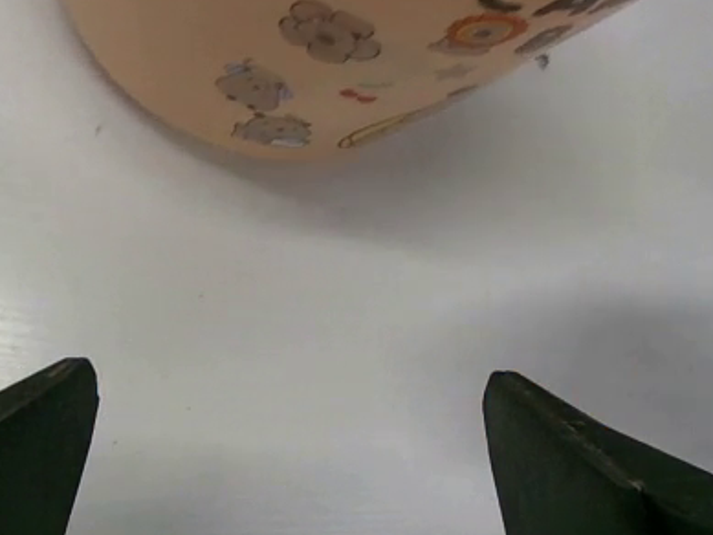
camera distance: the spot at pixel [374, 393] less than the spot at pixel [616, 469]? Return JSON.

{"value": false}

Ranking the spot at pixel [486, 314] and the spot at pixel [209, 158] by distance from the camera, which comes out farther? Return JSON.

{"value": "spot at pixel [486, 314]"}

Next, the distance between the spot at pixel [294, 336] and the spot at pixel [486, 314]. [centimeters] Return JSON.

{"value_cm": 11.7}

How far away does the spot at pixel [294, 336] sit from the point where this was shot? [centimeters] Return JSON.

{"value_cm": 34.2}

